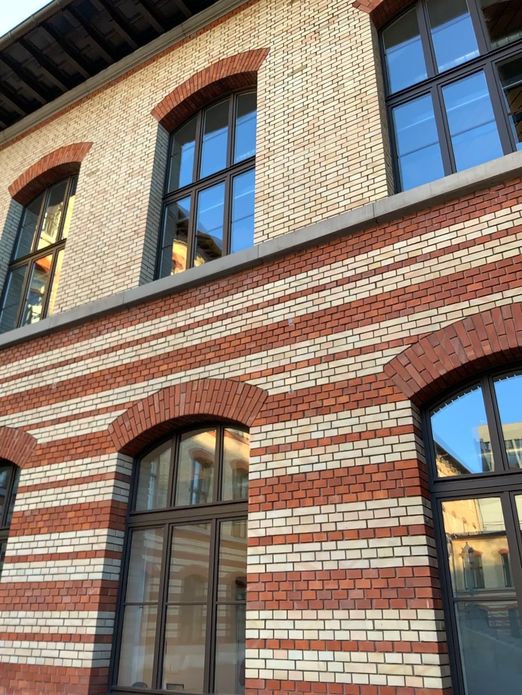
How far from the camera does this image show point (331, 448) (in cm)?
494

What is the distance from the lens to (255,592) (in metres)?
4.89

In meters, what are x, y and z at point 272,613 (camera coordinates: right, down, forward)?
(0.10, 2.21, 4.71)

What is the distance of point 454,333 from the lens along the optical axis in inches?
190

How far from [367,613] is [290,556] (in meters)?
0.78

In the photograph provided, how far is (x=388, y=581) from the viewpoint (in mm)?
4277

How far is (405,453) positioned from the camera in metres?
4.62

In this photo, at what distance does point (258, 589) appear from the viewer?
4879mm

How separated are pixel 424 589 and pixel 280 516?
132cm

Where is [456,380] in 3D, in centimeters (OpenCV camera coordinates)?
(162, 33, 478)

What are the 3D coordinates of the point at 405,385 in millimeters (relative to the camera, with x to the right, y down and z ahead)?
(1206, 376, 4840)

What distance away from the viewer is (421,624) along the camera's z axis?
13.3 feet

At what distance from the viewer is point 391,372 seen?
4.92 metres

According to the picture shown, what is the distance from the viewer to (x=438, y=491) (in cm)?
460
